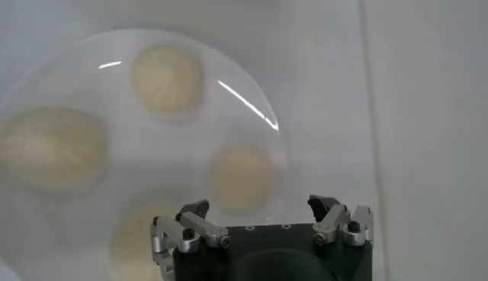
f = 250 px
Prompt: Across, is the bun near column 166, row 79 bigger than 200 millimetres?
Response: No.

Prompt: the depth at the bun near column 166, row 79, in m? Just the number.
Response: 0.308

